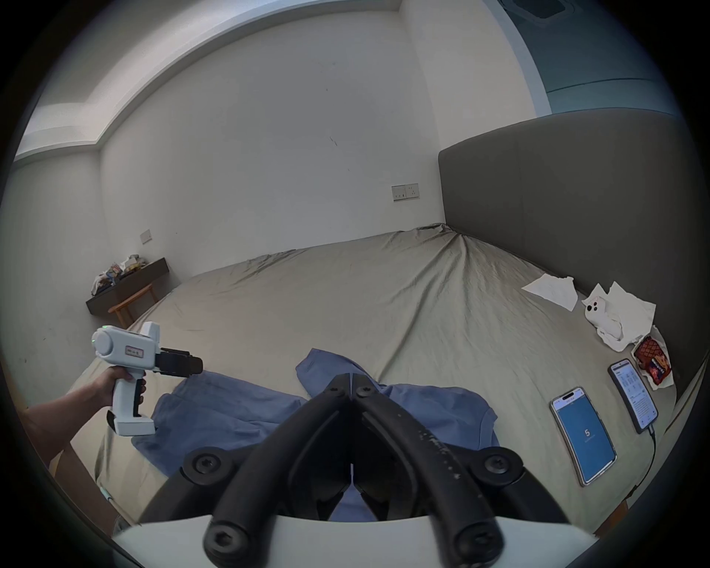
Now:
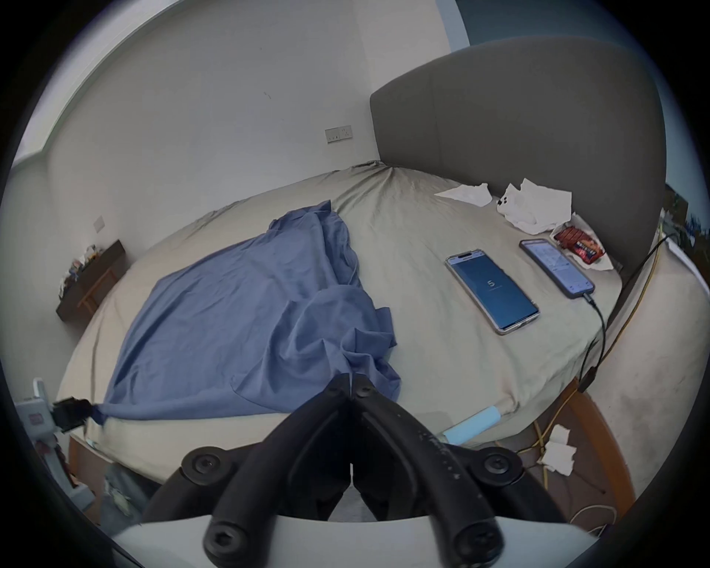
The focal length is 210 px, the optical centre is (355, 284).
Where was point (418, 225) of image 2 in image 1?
[517, 342]
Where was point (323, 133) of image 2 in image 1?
[389, 190]
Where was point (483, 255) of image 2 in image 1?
[583, 395]
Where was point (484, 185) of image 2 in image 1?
[569, 279]
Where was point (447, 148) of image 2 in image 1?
[532, 229]
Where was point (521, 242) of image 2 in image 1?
[610, 367]
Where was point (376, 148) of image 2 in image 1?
[442, 209]
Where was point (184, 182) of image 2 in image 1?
[239, 218]
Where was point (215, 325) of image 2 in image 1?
hidden
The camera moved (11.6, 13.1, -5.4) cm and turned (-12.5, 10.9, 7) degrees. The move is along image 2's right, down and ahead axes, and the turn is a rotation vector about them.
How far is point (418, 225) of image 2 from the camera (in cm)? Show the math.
Same point in image 1: (517, 342)
Lens distortion: too large to triangulate
Depth by eye: about 43.8 cm
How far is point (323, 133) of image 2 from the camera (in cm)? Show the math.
Same point in image 1: (389, 190)
Lens distortion: too large to triangulate
Depth by eye: about 114.4 cm
